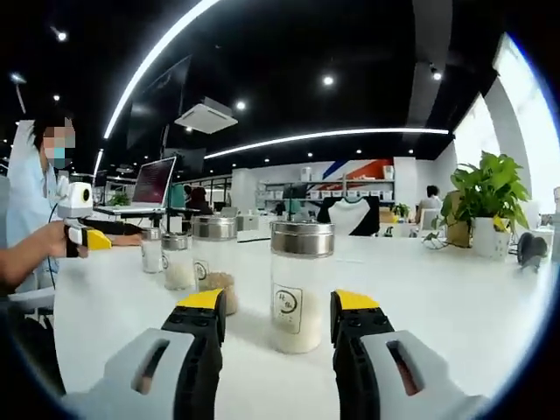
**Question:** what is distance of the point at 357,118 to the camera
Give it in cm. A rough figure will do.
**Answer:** Its depth is about 342 cm.

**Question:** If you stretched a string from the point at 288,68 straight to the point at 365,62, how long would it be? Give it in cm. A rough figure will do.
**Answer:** Around 117 cm.

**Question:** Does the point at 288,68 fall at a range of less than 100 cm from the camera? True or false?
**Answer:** false

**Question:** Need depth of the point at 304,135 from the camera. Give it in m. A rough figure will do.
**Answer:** It's 3.87 m away.

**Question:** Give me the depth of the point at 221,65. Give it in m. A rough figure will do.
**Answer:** Depth: 2.08 m.

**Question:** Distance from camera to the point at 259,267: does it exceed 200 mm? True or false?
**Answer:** true

